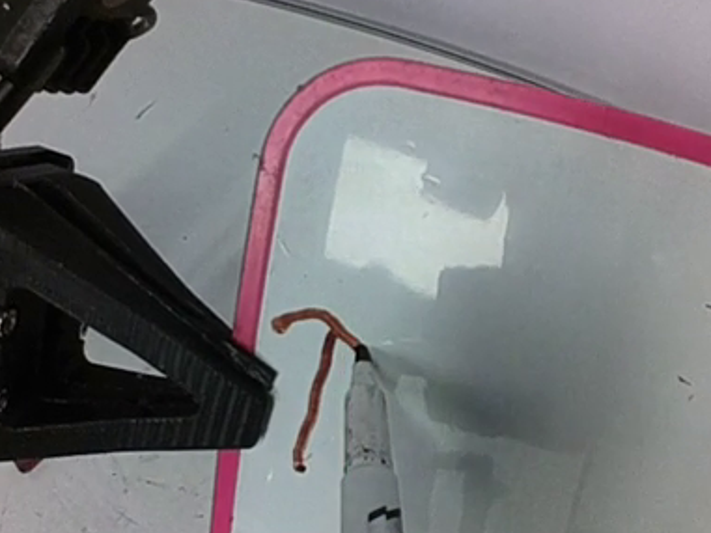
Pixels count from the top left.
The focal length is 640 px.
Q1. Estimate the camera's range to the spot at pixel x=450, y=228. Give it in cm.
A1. approximately 12.7 cm

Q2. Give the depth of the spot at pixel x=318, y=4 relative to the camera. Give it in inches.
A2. approximately 27.0 in

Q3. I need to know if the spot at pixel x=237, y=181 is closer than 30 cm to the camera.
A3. no

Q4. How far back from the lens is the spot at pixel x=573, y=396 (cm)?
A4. approximately 12.8 cm

